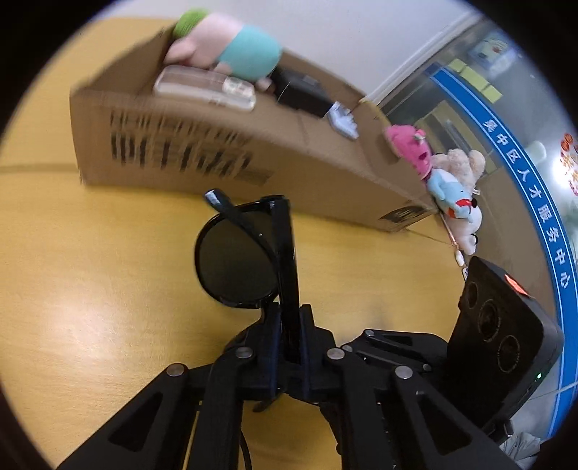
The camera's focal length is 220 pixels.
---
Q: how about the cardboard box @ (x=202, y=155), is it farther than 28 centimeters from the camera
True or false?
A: false
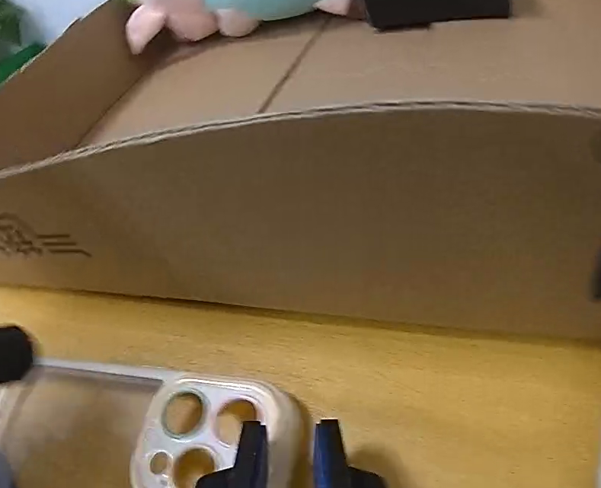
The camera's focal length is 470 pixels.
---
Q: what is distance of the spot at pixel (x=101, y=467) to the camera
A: 14.4 centimeters.
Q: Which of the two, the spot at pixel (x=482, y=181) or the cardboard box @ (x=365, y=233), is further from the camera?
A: That's the cardboard box @ (x=365, y=233).
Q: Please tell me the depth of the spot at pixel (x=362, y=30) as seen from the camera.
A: Its depth is about 30.6 centimeters.
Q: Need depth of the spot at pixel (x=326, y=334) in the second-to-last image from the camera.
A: Its depth is about 8.7 centimeters.
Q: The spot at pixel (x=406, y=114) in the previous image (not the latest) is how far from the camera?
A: About 82.8 centimeters.
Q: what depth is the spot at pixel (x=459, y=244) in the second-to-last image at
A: It's roughly 57.6 centimeters from the lens.
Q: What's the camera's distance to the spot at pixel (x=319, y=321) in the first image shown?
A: The depth is 20.2 centimeters.
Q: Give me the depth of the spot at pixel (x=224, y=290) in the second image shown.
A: Approximately 16.2 centimeters.
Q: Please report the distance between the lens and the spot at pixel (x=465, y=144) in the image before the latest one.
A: Its depth is about 60.9 centimeters.
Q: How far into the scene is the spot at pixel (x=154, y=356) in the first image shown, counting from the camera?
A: 11.7 centimeters.
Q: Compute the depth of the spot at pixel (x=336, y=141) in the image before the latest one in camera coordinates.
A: The camera is 37.1 centimeters from the spot at pixel (x=336, y=141) in the image before the latest one.
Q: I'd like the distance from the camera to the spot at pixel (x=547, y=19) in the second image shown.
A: Depth: 25.4 centimeters.
